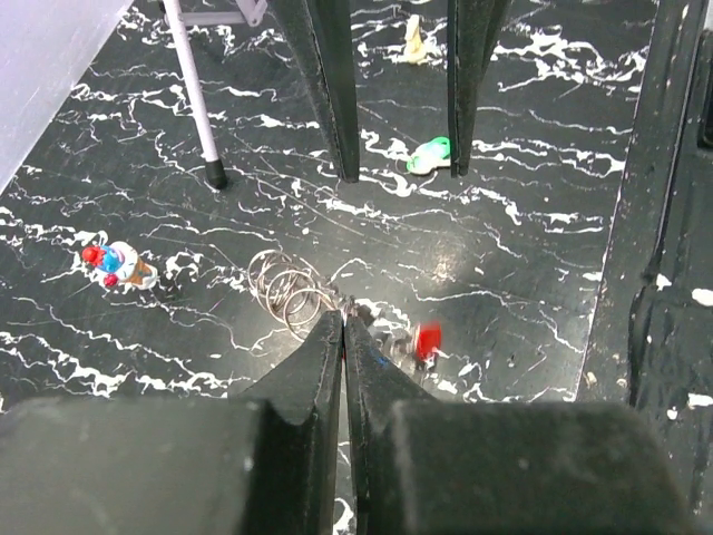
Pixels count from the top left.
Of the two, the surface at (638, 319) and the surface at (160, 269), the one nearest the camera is the surface at (638, 319).
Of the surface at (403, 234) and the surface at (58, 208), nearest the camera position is the surface at (403, 234).
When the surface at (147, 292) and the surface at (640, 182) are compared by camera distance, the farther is the surface at (147, 292).
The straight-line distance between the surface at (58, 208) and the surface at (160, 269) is 0.193m.
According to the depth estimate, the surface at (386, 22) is 0.506m from the camera.
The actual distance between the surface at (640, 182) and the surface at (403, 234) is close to 0.202m.
